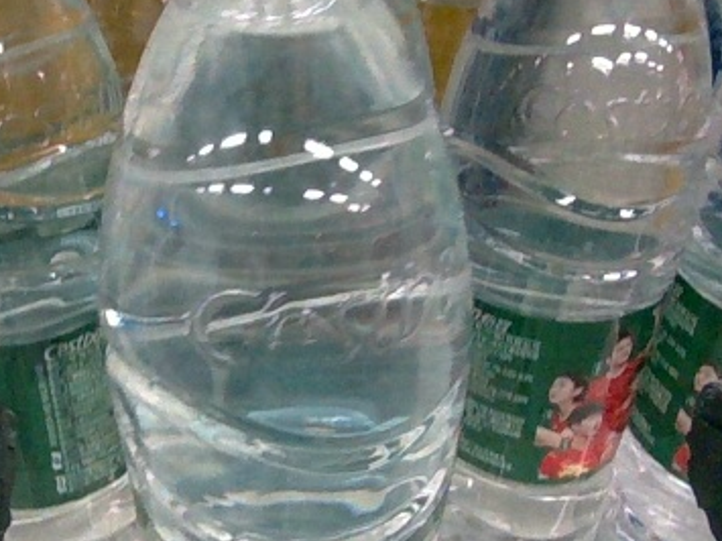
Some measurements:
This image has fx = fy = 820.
Guess how far the spot at (39,141) is from the lens. Report lengths in centimeters. Just the number.
Answer:
16.4
What's the 3D distance the spot at (489,232) to the spot at (499,251)? Report lengths in centimeters. Just the number.
Answer:
0.5
What's the camera depth reading for the spot at (424,291)? Report lengths in centimeters. Just the number.
Answer:
12.1
What's the camera depth reading for the spot at (489,232)? Report lengths in centimeters. Just the number.
Answer:
19.4
Depth reading at the spot at (600,503)? Report lengths in centimeters. Just the number.
Answer:
24.7
Any idea how far the spot at (426,432) is from the spot at (198,35)? Report lengths in centimeters. Just the number.
Answer:
6.7
